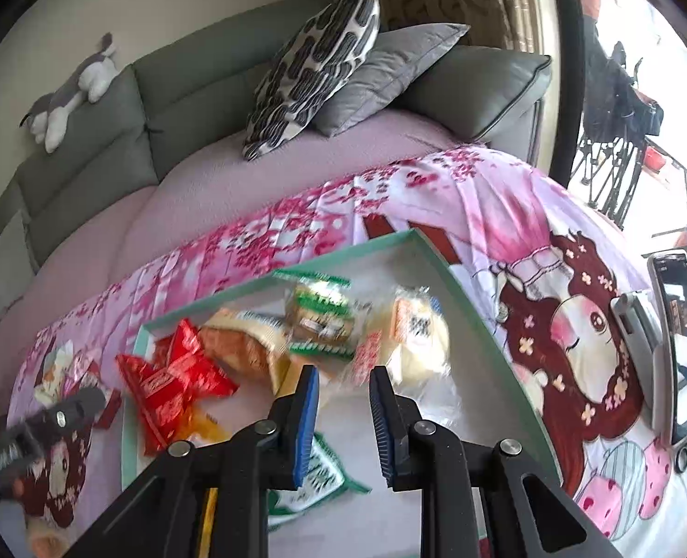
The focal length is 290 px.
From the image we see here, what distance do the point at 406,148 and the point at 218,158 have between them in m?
0.417

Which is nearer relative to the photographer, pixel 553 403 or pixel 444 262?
pixel 553 403

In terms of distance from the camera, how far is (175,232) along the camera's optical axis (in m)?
0.418

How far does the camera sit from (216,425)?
0.161 metres

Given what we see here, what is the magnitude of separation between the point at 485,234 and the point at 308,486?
0.895ft

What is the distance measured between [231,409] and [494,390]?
193 millimetres

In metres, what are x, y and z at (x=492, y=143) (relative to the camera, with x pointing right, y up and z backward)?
(0.286, 0.268, -0.454)

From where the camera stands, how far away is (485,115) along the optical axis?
1.354 feet

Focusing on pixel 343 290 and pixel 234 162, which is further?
pixel 234 162

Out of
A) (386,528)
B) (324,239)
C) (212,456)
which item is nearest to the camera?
(212,456)

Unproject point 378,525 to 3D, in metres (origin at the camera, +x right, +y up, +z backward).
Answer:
(0.021, -0.146, -0.122)

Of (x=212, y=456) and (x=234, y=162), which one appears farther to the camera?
(x=234, y=162)

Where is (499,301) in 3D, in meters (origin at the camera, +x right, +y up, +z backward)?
(0.130, -0.017, -0.212)

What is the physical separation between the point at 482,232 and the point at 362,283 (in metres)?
0.139

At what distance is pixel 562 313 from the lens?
7.30 inches

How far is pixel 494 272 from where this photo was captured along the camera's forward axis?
0.767ft

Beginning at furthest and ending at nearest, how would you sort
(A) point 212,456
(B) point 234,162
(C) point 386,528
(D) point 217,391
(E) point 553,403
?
(B) point 234,162, (D) point 217,391, (E) point 553,403, (C) point 386,528, (A) point 212,456

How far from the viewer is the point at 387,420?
0.081m

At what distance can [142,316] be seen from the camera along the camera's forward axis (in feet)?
0.959

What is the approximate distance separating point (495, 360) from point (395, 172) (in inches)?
11.66

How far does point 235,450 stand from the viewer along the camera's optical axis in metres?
0.062

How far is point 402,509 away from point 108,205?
1165 millimetres

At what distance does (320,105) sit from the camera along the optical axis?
0.469 m
